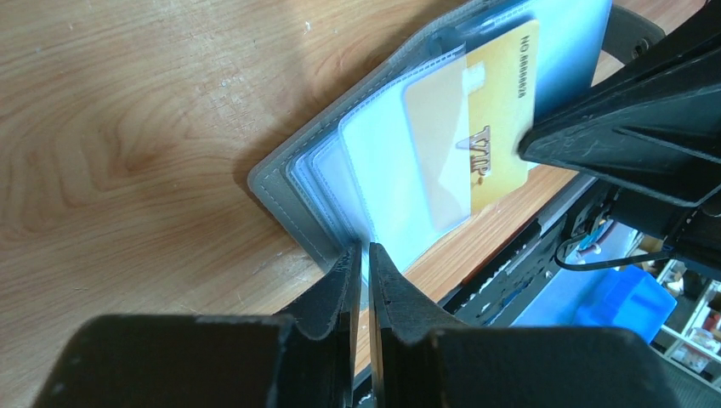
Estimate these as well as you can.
How far is the tan-gold credit card at x=496, y=120 from me, looking through this camera? Answer in a sentence. -> The camera is 14.5 cm from the tan-gold credit card at x=496, y=120.
Find the depth of point x=432, y=286. Answer in a sentence. -> I'd estimate 22.9 cm.
Pick the nearer of point x=542, y=79 and point x=171, y=242. Tell me briefly. -> Point x=171, y=242.
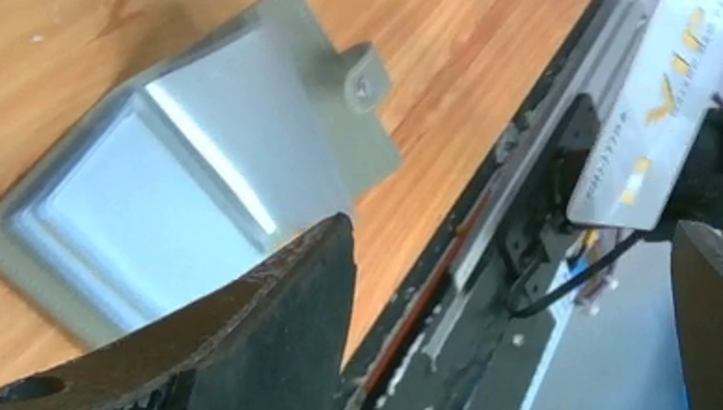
How far is point x=677, y=30 from me, looking through this camera? Answer in a sentence. -> The camera is 15.3 cm from point x=677, y=30.
Find the depth of the credit card at x=684, y=30. Answer in a sentence. -> I'd estimate 15.4 cm.
Pick the nearer of point x=81, y=109 and point x=448, y=300. Tell me briefly. -> Point x=81, y=109.
